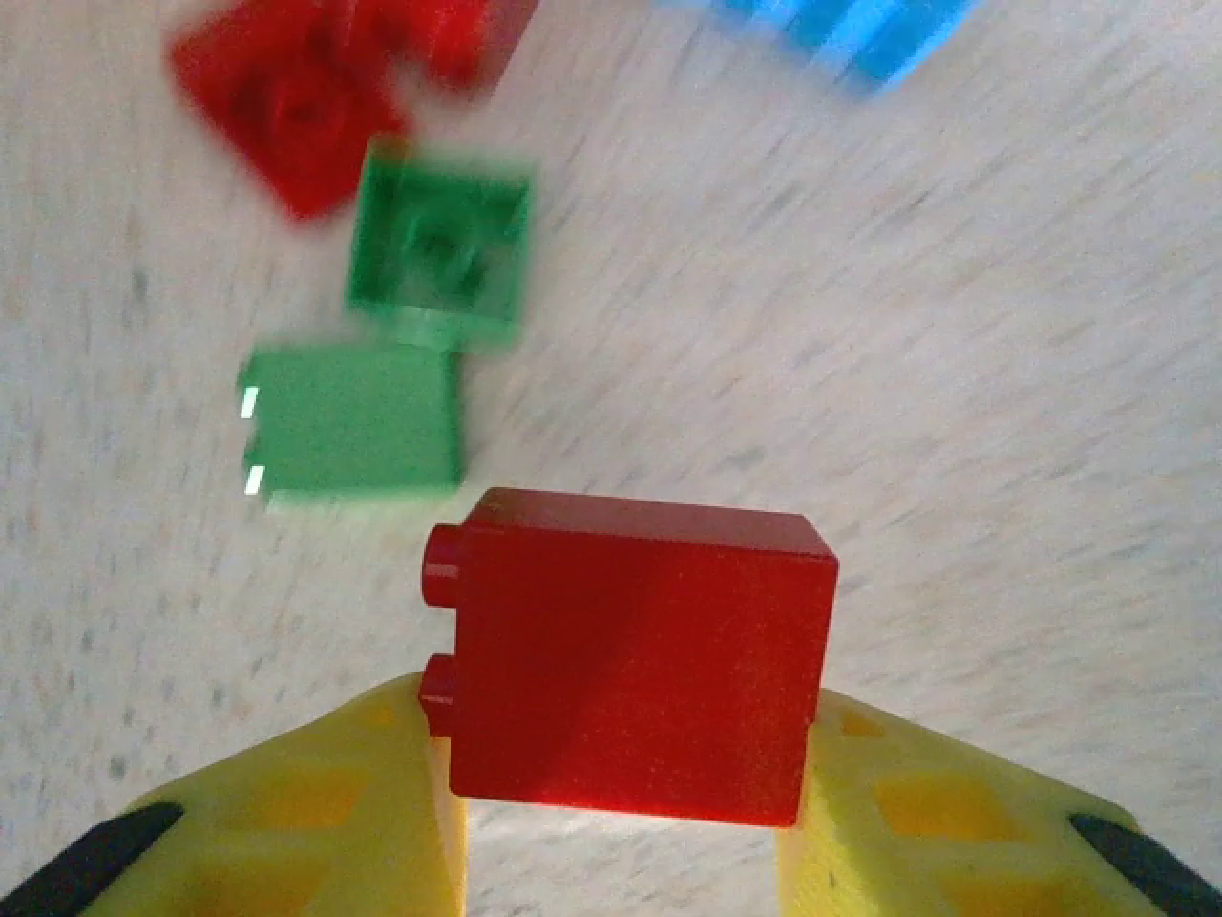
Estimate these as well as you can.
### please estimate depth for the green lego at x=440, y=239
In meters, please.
About 0.138 m.

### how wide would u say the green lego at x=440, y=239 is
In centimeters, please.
About 3.2 cm.

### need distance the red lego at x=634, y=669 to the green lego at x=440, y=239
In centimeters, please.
About 9.6 cm.

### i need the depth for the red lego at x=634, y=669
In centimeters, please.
About 7.2 cm.

